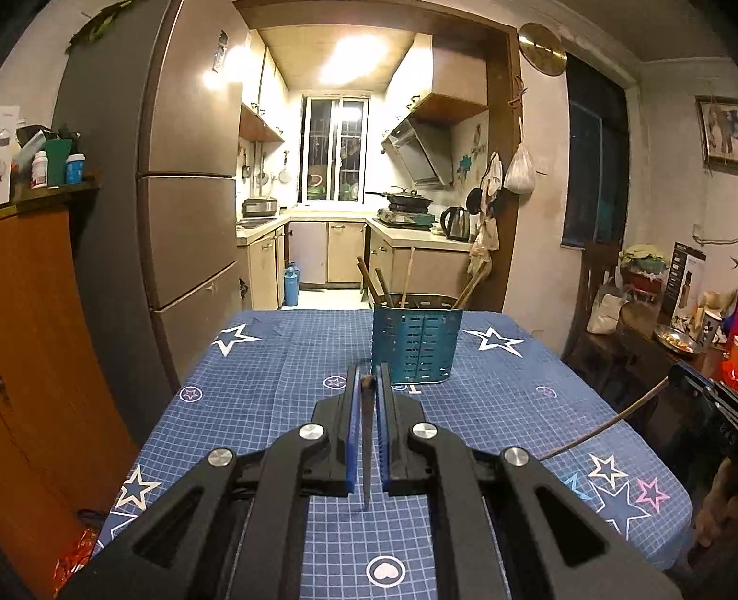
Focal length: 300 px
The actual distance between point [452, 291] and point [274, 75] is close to 2422 millimetres.
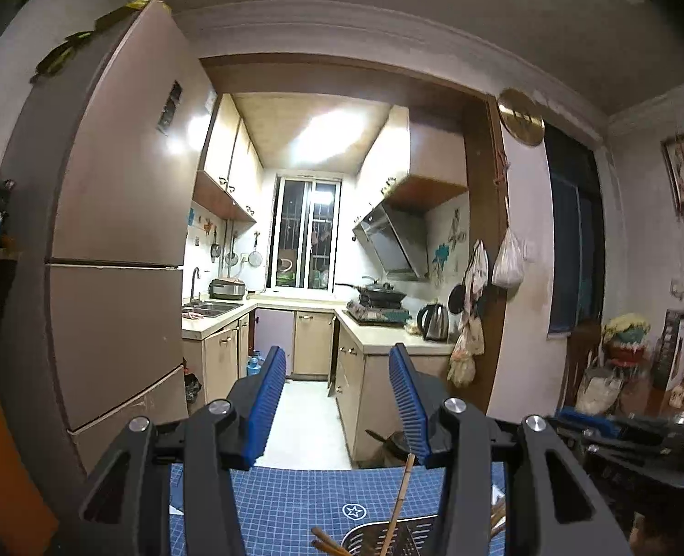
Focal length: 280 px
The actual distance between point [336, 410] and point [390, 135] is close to 2176 millimetres.
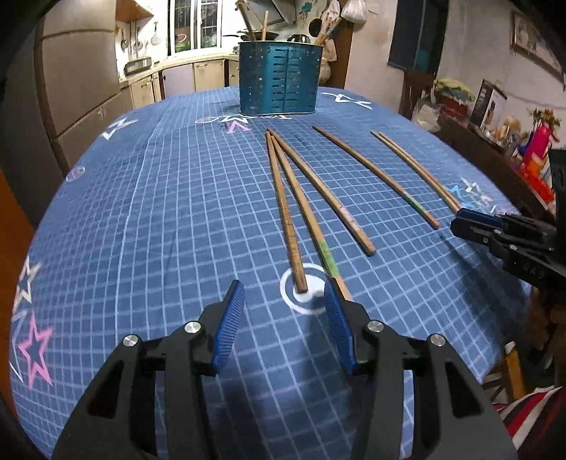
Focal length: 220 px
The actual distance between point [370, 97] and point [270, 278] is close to 1674 millimetres.
